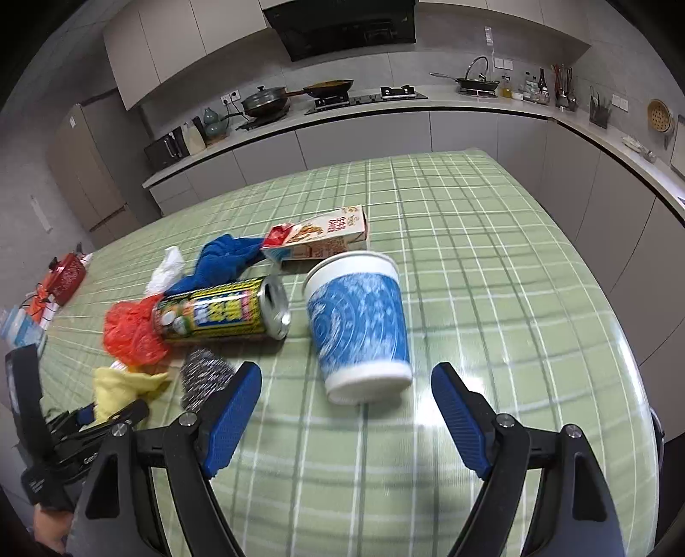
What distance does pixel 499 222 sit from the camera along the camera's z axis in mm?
264

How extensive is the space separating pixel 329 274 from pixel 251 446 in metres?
0.137

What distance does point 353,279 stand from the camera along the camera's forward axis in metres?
0.163

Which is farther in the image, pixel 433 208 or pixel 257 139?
pixel 257 139

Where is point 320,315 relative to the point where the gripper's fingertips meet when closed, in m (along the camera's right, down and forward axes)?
(-0.017, -0.024, 0.035)

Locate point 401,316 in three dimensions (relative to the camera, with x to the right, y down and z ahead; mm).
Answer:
(36, 13, 163)

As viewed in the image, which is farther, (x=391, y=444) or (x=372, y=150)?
(x=372, y=150)

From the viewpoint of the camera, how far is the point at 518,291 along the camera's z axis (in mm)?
199

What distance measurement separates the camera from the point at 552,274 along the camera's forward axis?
200 millimetres

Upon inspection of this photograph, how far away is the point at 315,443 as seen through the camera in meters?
0.158

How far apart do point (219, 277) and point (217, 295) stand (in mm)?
74

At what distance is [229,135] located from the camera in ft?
5.084

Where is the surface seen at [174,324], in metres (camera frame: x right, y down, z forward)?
(-0.154, 0.026, 0.201)

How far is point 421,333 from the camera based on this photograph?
19.7 cm

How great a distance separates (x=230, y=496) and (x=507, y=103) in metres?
1.982

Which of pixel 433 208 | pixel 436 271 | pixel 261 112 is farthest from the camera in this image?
pixel 261 112

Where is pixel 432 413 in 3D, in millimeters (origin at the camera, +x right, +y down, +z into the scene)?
(58, 78, 156)

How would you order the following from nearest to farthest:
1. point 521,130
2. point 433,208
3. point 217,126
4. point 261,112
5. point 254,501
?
point 254,501 → point 433,208 → point 521,130 → point 261,112 → point 217,126

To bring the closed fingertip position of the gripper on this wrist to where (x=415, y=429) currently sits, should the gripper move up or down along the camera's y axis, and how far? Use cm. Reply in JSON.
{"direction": "down", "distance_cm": 5.0}

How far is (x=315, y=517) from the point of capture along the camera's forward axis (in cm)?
12.2

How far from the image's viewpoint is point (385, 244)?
274 millimetres

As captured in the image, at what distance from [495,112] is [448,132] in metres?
0.347

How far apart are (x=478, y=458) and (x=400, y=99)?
1622mm

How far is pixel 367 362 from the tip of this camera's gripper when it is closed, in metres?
0.013

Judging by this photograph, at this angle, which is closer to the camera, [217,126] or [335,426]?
[335,426]

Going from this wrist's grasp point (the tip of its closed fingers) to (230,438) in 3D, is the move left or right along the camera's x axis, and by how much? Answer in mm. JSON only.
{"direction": "left", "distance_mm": 42}

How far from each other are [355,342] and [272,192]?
0.382m
